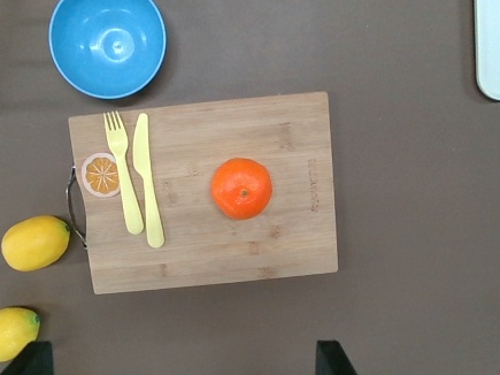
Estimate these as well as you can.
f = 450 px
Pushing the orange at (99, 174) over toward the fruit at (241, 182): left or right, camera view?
Right.
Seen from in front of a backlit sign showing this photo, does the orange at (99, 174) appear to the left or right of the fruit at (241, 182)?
Left.
